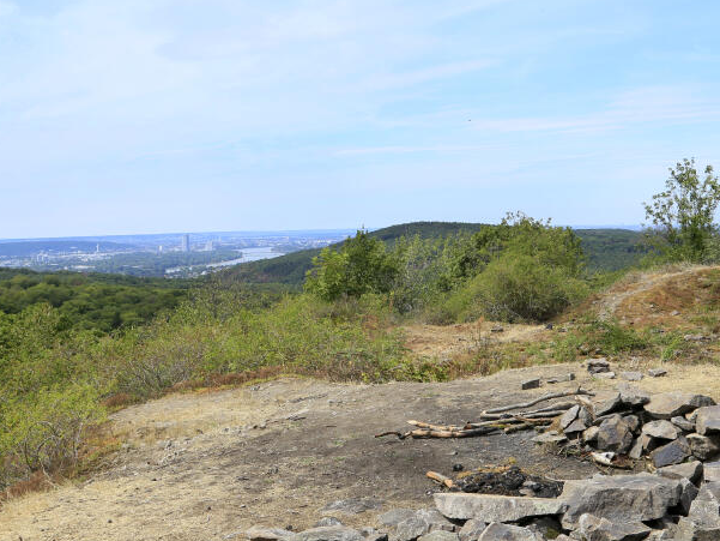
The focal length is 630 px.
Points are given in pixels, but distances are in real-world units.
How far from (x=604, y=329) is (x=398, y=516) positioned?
430 inches

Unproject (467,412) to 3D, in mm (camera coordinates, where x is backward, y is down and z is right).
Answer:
(-10397, 2332, 1752)

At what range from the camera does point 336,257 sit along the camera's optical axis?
36.6 meters

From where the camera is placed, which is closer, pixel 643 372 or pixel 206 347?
pixel 643 372

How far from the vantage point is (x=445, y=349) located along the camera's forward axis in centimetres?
1884

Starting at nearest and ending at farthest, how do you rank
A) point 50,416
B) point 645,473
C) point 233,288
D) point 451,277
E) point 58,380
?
point 645,473, point 50,416, point 58,380, point 233,288, point 451,277

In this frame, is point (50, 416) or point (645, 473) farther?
point (50, 416)

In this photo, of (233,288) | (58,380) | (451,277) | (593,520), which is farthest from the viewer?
(451,277)

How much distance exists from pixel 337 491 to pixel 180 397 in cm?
998

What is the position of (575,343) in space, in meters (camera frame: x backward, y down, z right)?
(-15.44, 1.78, 5.16)

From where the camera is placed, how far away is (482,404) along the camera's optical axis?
10.7 metres

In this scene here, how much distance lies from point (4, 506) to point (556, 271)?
67.3ft

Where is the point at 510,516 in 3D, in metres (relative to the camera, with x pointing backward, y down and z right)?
(-5.29, 2.06, 1.25)

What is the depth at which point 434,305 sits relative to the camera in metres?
29.0

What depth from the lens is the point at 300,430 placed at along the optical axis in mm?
10743

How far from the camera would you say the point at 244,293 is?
3258cm

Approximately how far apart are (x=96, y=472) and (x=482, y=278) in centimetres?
1782

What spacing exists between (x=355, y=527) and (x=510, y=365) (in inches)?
370

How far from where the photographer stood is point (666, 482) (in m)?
5.61

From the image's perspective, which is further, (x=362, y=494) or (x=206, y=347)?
(x=206, y=347)

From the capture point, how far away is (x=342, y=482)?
7861 millimetres

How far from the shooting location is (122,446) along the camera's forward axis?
449 inches

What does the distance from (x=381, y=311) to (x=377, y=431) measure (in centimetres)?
1841
